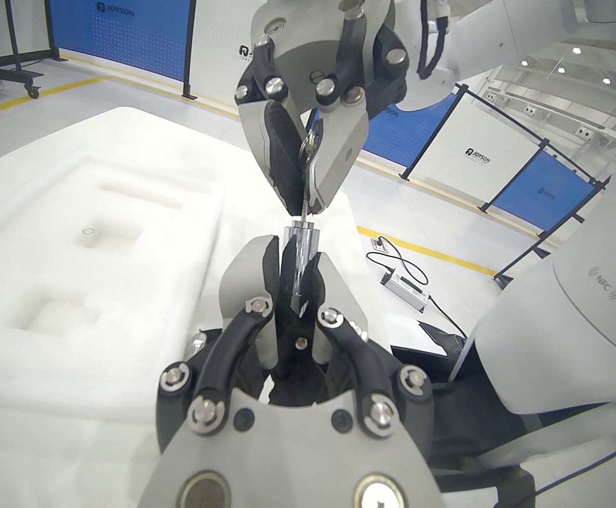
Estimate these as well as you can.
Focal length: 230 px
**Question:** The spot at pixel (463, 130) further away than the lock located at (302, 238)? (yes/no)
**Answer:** Yes.

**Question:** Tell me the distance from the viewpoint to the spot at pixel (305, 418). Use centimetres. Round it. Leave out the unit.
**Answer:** 6

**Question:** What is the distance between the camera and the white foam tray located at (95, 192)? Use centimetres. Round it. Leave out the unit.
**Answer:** 27

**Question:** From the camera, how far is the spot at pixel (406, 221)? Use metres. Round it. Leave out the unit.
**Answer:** 2.18

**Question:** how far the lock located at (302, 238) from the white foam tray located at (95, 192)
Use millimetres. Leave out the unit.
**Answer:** 295

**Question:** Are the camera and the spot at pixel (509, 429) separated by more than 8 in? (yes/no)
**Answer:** Yes.

